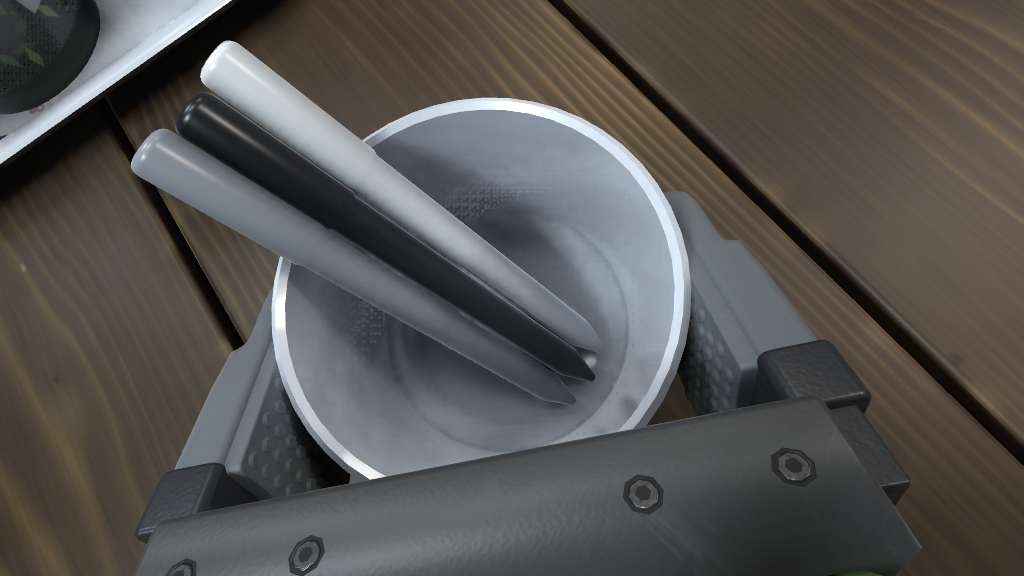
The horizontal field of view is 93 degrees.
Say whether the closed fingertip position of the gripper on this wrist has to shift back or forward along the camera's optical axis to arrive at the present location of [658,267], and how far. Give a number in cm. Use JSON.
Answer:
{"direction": "back", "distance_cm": 2.7}

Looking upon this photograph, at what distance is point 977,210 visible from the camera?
7.16 inches

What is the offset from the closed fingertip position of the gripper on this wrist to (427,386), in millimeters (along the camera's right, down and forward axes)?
(-20, 29, 19)

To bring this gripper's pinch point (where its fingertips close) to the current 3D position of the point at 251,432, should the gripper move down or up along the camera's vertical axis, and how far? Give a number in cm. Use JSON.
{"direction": "down", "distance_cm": 2.5}

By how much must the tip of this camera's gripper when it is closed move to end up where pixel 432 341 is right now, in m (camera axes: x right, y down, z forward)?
(-0.020, 0.016, 0.025)

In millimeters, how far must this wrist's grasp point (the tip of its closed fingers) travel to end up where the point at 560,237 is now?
35

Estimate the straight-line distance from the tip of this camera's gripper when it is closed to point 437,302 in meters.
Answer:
0.02

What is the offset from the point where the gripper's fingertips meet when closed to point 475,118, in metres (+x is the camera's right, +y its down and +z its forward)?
(-0.003, -0.040, -0.020)

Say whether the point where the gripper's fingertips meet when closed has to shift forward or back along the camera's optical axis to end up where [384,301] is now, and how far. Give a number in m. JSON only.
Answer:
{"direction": "back", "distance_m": 0.023}

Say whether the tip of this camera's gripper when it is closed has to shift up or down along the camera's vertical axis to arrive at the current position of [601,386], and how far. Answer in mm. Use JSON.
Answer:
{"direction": "down", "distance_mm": 27}

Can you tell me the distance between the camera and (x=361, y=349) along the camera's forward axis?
131 millimetres

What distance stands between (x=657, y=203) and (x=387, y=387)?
87 millimetres

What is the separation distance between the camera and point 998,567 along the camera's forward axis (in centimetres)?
15.5

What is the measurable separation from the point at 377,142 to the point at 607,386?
0.292 ft

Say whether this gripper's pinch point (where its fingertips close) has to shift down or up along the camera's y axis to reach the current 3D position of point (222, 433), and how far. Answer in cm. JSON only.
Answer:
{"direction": "down", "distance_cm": 2.5}

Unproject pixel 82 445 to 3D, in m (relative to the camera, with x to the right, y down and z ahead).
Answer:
(-0.181, 0.066, 0.206)

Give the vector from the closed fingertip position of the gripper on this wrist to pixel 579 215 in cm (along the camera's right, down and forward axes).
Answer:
(2.5, -2.2, 0.8)

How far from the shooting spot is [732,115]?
0.20m

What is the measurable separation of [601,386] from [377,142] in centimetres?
8.9

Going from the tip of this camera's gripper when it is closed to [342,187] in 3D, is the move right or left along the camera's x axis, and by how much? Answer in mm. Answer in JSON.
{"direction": "left", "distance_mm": 30}
